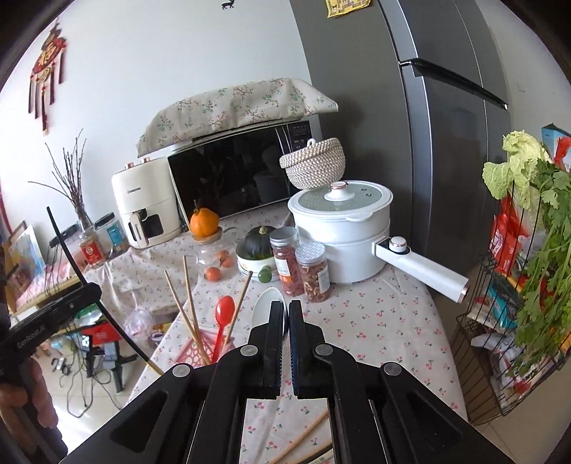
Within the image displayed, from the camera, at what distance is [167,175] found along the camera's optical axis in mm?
646

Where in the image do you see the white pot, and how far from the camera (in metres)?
[339,228], 0.398 metres

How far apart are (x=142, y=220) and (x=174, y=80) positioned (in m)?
0.62

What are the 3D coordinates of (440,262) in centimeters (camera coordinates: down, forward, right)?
(3.7, 61.4, 51.8)

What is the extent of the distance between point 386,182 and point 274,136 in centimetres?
37.8

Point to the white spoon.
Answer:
(268,303)

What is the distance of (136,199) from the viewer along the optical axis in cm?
58.6

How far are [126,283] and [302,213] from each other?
2.256ft

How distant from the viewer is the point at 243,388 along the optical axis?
6.4 centimetres

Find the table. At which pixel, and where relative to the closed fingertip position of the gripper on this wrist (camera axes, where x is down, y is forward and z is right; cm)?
(385, 321), offset (9.8, 24.6, 18.7)

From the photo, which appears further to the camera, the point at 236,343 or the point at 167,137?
the point at 167,137

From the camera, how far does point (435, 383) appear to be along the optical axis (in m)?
0.23

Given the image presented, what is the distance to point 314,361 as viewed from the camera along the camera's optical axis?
0.07 meters

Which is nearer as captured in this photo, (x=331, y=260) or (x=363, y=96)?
(x=331, y=260)

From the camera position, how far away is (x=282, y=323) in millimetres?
101

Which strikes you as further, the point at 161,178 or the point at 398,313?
the point at 161,178

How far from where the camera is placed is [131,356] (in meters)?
0.69

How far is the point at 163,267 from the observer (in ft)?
2.26

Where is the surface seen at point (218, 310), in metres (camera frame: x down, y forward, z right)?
(0.080, 0.282, -0.094)

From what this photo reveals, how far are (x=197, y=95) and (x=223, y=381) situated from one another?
66.5 centimetres
